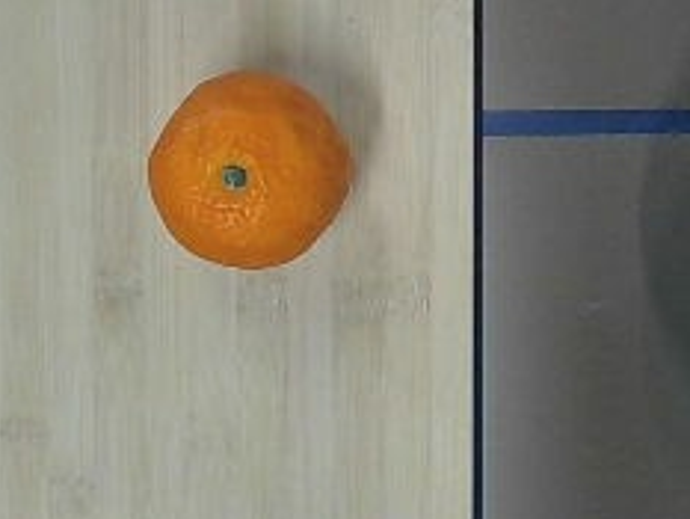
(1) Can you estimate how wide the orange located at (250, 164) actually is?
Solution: The orange located at (250, 164): about 7.0 centimeters.
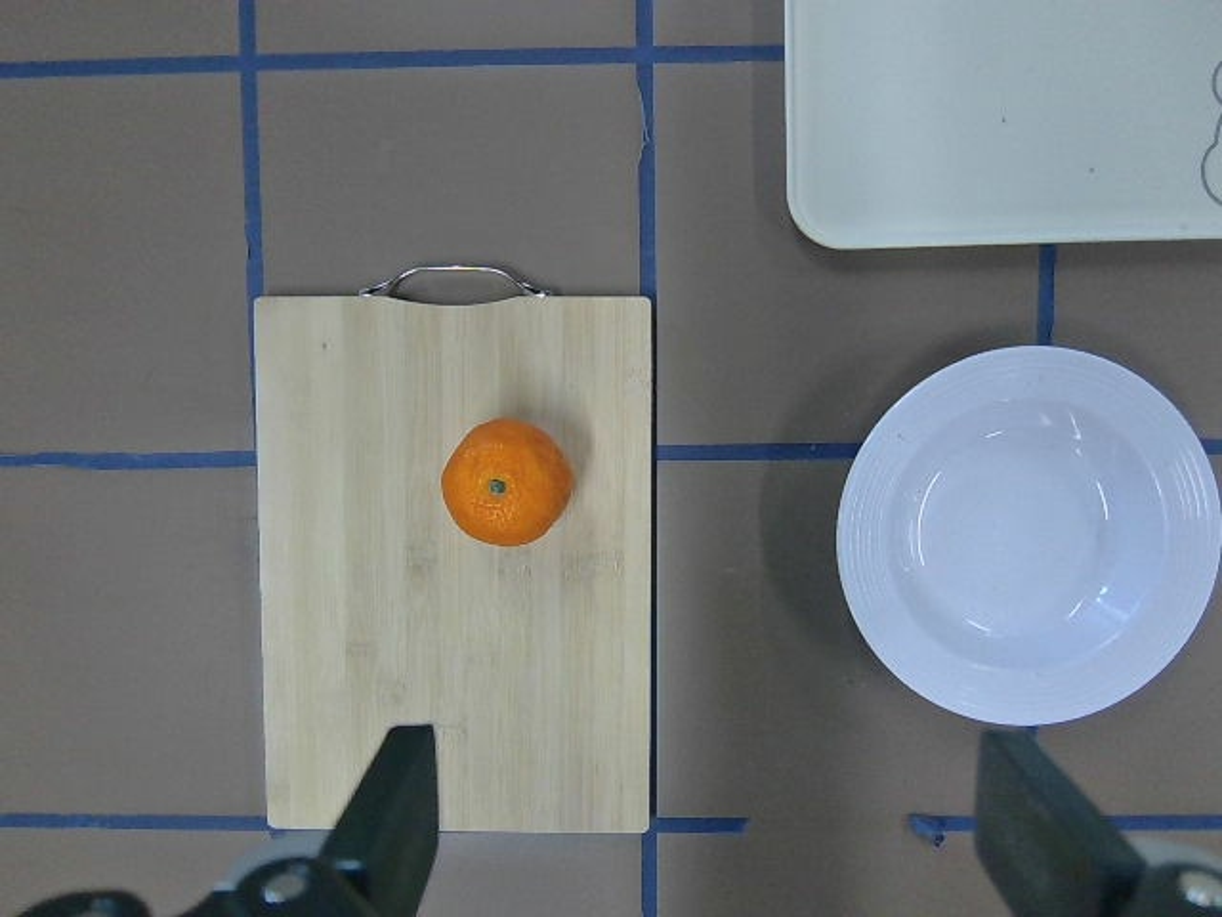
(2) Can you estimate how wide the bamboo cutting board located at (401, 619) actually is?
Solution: The bamboo cutting board located at (401, 619): about 24.2 centimeters.
